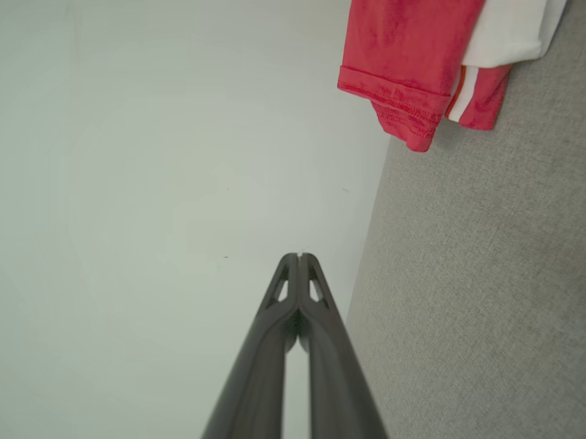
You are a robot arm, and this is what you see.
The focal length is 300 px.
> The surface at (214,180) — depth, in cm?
47.3 cm
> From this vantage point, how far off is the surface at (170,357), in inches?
22.3 in
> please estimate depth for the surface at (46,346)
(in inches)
22.7 in
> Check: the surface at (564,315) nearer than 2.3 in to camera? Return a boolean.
False
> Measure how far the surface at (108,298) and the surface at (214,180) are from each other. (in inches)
11.4 in
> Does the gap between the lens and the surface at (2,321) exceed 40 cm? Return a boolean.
True
